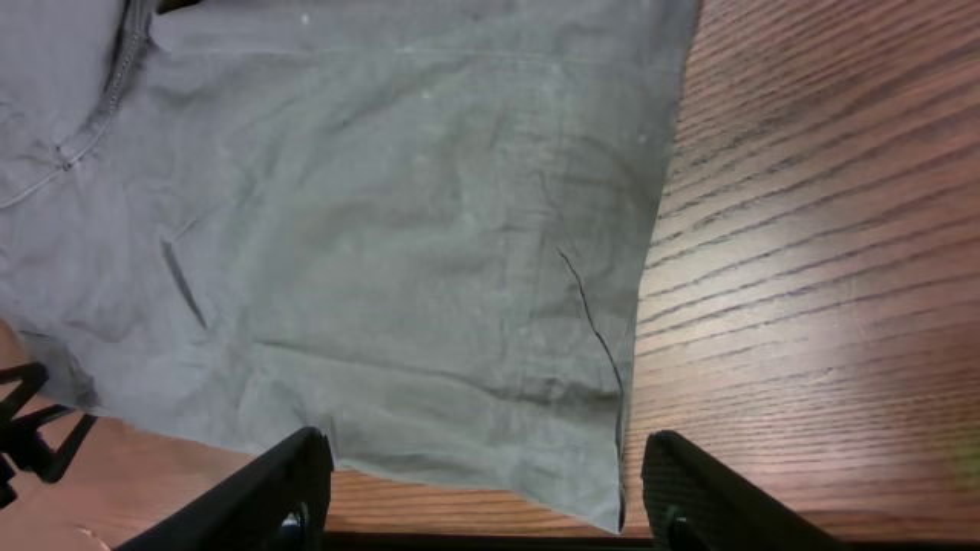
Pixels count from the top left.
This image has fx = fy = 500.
Horizontal alignment with the cloth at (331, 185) requires moving which way, left or right? Use a full sentence. -> In this image, the cloth sits on the gripper's left.
What depth does the camera see the cloth at in centimeters? Use a full sentence. -> The cloth lies at roughly 23.0 cm from the camera.
In image space from the wrist cam, does the gripper go up or down toward the cloth? Use a full sentence. -> In this camera frame, the fingers aim at the cloth once they move up.
